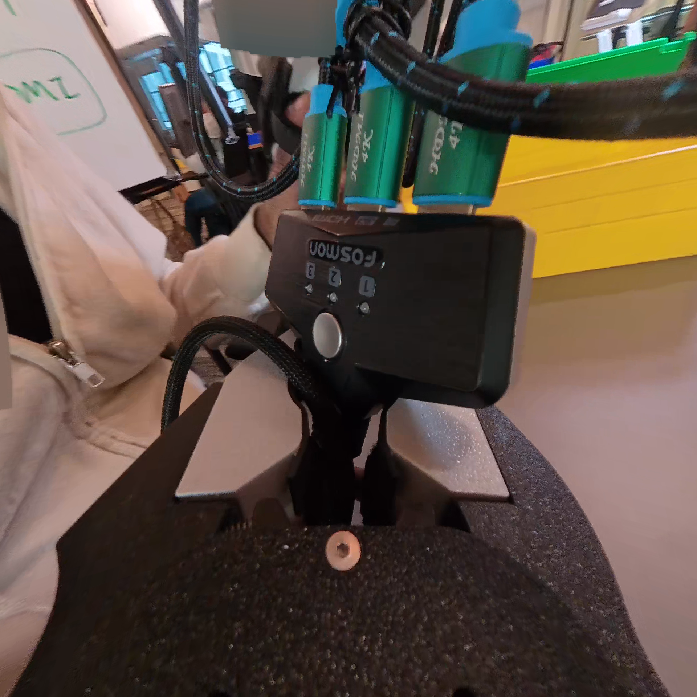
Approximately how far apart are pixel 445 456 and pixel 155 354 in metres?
0.261

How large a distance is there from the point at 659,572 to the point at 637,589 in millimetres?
13

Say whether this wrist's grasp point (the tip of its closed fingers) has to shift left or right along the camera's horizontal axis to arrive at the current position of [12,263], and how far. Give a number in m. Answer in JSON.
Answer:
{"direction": "left", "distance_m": 0.209}

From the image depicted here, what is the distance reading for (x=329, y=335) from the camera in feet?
0.278

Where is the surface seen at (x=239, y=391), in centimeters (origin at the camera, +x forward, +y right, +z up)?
(8.9, -3.3, -1.3)

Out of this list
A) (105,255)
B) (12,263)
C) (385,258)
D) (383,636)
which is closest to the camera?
(383,636)

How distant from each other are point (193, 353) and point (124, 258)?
184mm

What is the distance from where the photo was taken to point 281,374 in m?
0.096

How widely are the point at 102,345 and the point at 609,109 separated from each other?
10.49 inches

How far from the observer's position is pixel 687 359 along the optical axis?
20.1 centimetres

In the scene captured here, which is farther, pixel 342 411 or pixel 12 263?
pixel 12 263

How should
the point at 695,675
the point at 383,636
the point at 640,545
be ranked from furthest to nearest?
the point at 640,545
the point at 695,675
the point at 383,636

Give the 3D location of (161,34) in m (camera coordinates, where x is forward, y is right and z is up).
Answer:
(2.967, -1.899, 3.188)

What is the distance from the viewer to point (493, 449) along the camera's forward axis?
0.073 m

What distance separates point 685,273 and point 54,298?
495 mm

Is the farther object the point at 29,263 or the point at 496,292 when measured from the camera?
the point at 29,263

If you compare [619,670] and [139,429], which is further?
[139,429]

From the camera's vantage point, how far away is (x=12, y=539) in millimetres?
144

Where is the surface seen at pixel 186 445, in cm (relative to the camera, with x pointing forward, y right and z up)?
(7.2, -4.0, -2.4)

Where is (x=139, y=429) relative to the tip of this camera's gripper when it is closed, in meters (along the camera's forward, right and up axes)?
(0.074, -0.155, -0.069)

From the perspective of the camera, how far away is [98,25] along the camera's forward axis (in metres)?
0.423

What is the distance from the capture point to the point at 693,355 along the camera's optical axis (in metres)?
0.203

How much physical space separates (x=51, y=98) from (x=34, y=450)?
1.791 ft

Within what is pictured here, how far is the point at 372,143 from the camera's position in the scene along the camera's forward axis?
0.250 feet

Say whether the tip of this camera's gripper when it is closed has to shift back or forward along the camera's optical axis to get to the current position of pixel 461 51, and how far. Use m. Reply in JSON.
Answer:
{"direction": "back", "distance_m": 0.088}

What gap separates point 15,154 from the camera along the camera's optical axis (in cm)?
18.0

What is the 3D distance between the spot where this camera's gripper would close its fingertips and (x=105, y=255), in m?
0.205
